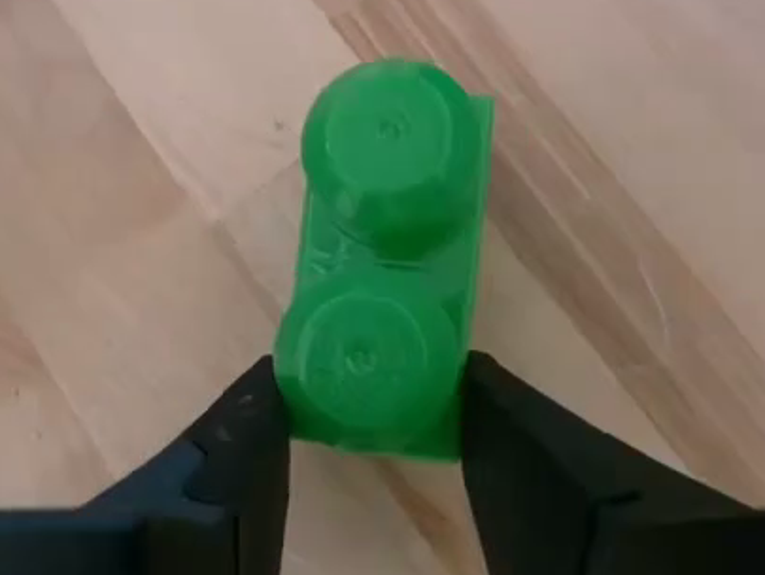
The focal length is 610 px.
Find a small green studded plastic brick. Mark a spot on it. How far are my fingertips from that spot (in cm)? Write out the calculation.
Where the fingertips would meet: pixel (375, 395), depth: about 11.0 cm
Small green studded plastic brick: pixel (395, 139), depth: about 8.8 cm
Forward = object depth - fingertip depth = 8.8 - 11.0 = -2.2 cm
Right of the fingertips: about 0.1 cm
Down from the fingertips: about -4.0 cm
Distance = sqrt(forward^2 + right^2 + down^2) = sqrt((-2.2)^2 + 0.1^2 + (-4.0)^2) = 4.6 cm
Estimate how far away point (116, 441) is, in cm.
12.5
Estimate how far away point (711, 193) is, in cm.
11.2
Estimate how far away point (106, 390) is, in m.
0.126
